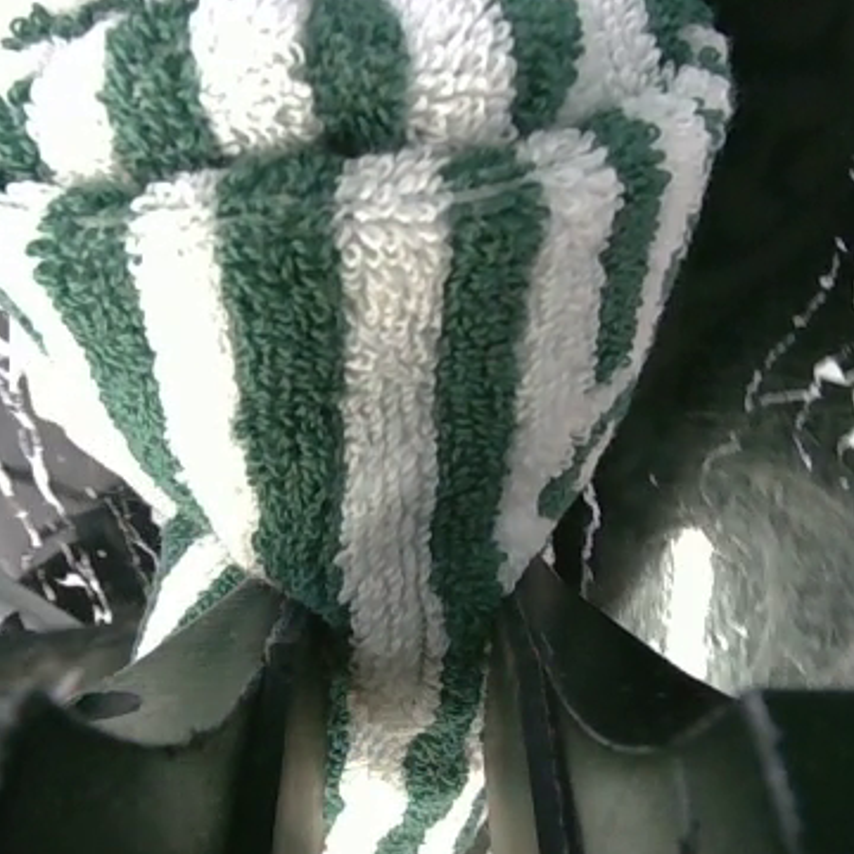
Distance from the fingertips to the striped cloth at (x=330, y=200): 8.5 centimetres.
